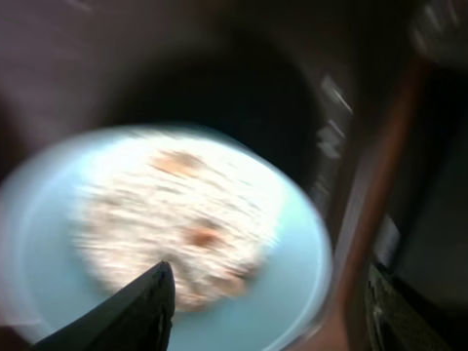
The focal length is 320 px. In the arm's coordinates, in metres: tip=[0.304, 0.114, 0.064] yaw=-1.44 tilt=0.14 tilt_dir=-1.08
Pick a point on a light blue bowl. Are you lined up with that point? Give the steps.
Light blue bowl: pixel (36, 223)
Spot straight below the gripper: (248, 193)
Error right in the picture ~ -0.099 m
Error up in the picture ~ -0.008 m
Picture right, in the arm's axes = (cos(yaw), sin(yaw)) = (cos(-1.44), sin(-1.44)) = (0.130, -0.991)
Picture up, in the arm's axes = (-sin(yaw), cos(yaw)) = (0.991, 0.130)
Move = error right * picture right + error up * picture up = -0.099 * (0.130, -0.991) + (-0.008) * (0.991, 0.130) = (-0.021, 0.097) m
Target = tip + move = (0.304, 0.114) + (-0.021, 0.097) = (0.283, 0.211) m
Length of the move = sqrt((-0.021)**2 + 0.097**2) = 0.099 m
Lined up (within 0.02 m)? 0.099 >= 0.02, so no
